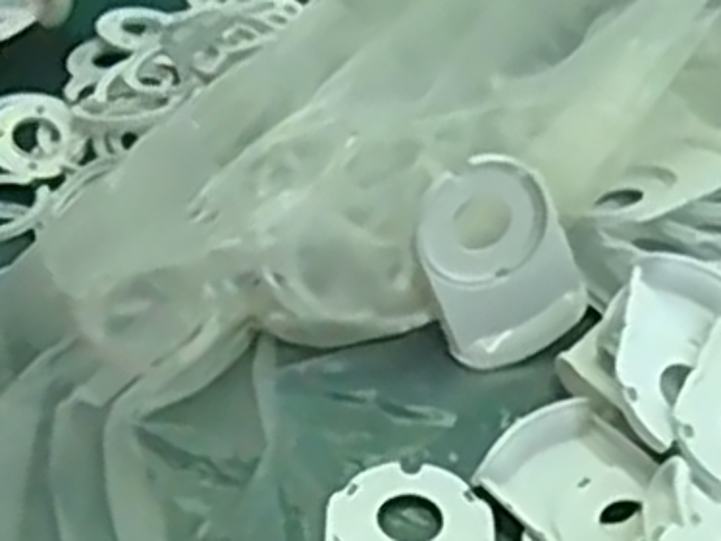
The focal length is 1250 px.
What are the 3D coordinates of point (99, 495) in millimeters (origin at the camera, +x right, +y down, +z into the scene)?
(-92, 79, 436)

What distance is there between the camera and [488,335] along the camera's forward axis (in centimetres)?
50.1

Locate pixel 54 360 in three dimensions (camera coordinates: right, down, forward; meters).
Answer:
(-0.107, 0.032, 0.439)

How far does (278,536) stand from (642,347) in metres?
0.147

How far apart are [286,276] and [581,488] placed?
142mm

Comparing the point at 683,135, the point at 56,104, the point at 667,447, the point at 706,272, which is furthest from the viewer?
the point at 56,104

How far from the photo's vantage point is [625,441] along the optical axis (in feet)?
1.532

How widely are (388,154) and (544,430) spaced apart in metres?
0.134

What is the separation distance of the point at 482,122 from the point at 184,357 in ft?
0.503

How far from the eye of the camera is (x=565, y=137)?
503mm

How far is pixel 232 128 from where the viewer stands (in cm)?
51.2

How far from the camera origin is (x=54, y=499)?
42.9 cm

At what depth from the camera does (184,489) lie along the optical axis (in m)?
0.444

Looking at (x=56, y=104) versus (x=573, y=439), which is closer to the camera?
(x=573, y=439)

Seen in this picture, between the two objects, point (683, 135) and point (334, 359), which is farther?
point (683, 135)

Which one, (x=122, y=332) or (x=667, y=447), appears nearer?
(x=667, y=447)

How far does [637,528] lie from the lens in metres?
0.428

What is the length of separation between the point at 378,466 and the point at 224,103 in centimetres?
16.0

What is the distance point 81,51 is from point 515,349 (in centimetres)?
29.3

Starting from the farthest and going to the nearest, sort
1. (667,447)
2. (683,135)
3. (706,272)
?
(683,135), (706,272), (667,447)

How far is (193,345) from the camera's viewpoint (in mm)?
488

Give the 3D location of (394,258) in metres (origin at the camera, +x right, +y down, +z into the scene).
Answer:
(0.013, -0.004, 0.491)

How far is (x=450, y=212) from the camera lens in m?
0.477
